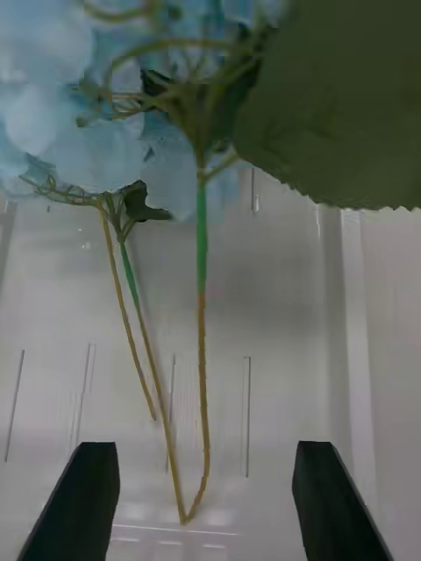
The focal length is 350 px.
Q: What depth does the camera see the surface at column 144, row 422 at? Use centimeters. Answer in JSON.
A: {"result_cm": 22.5}
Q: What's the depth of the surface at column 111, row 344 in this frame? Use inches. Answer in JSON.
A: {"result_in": 9.4}
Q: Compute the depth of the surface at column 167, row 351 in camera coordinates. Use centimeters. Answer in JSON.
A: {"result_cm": 23.6}
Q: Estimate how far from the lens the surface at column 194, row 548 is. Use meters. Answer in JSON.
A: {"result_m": 0.196}
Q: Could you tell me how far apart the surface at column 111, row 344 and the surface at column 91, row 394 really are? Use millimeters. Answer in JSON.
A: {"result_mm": 35}
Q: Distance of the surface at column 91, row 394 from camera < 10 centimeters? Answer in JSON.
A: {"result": false}
